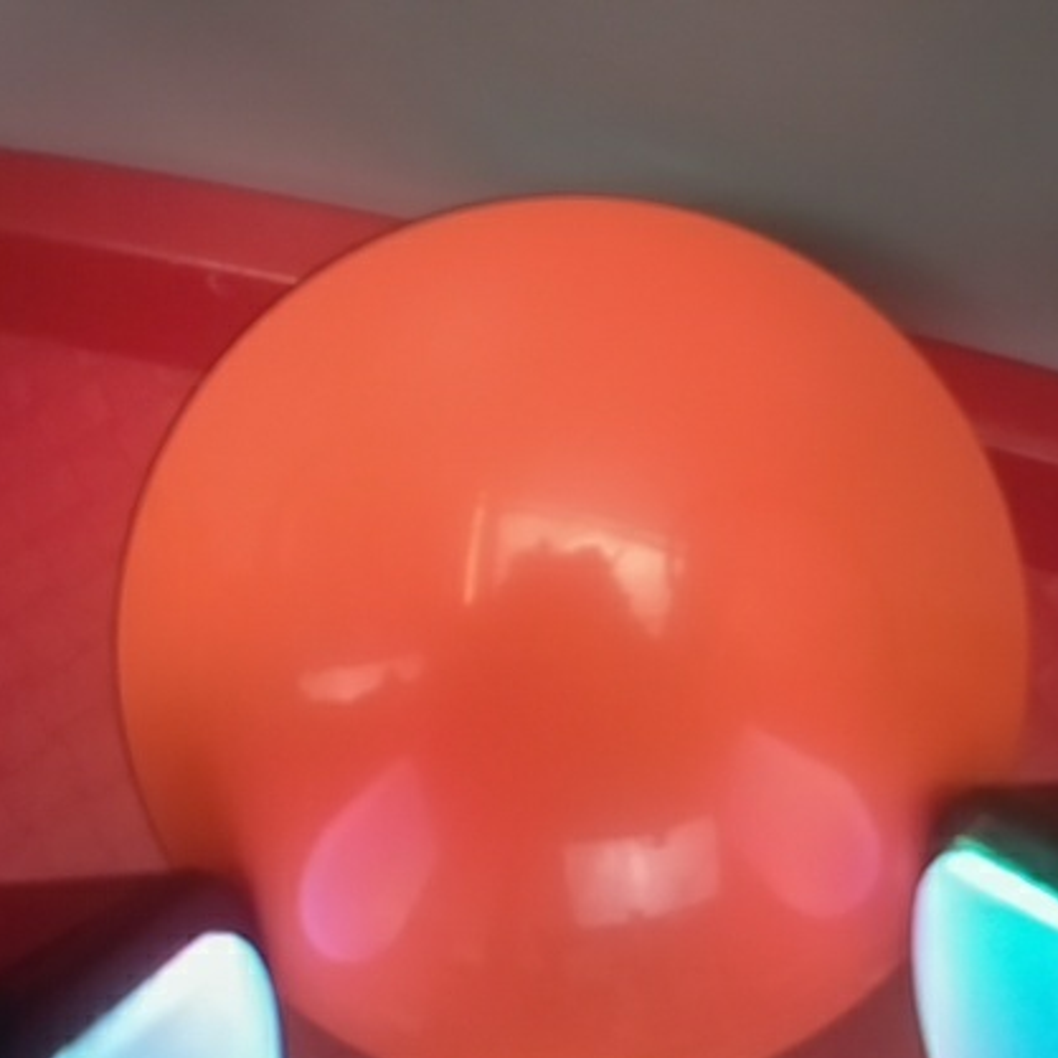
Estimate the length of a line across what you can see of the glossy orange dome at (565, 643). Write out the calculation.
Actual size ≈ 6.8 cm
Endpoints: (350, 1043), (779, 248)
Size in pixels = sqrt((779 - 350)^2 + (1043 - 248)^2) = 903 px
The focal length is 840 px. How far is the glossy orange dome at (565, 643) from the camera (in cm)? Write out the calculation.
Depth = focal length * actual size / size in pixels = 840 * 6.8 / 903 = 6.3 cm
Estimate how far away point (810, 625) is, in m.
0.061
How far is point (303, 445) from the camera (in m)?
0.061
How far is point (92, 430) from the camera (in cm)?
10.6
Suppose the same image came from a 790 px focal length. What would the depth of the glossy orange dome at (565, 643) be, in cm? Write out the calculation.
Depth = focal length * actual size / size in pixels = 790 * 6.8 / 903 = 5.9 cm
